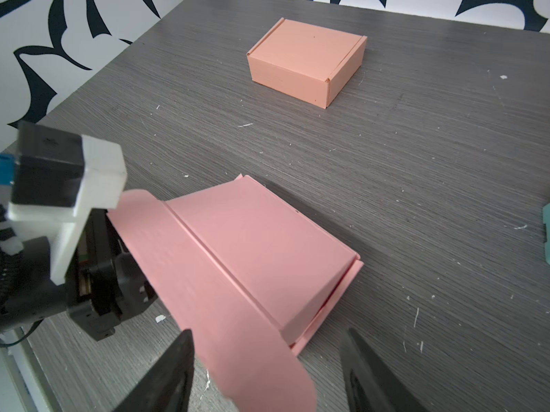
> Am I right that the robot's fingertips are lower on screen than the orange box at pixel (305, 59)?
Yes.
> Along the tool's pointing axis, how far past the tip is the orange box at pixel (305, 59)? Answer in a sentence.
Looking down the gripper's axis, the fingertips are behind the orange box by 331 mm.
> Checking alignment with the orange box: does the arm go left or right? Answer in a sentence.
To bring the tool in line with the orange box, nudge it right.
